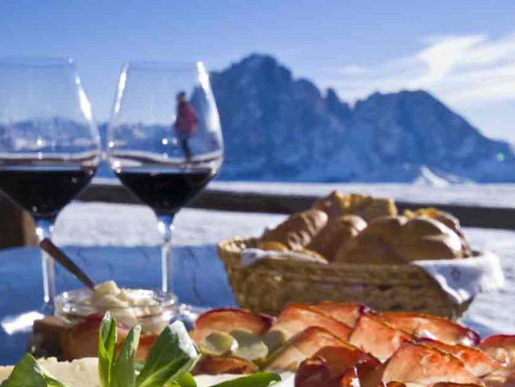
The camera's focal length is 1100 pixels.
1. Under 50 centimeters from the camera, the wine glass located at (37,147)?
no
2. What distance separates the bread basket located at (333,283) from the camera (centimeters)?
79.6 centimeters
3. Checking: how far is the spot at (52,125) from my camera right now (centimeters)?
77.2 centimeters
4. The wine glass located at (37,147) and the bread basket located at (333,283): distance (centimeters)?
23.1 centimeters
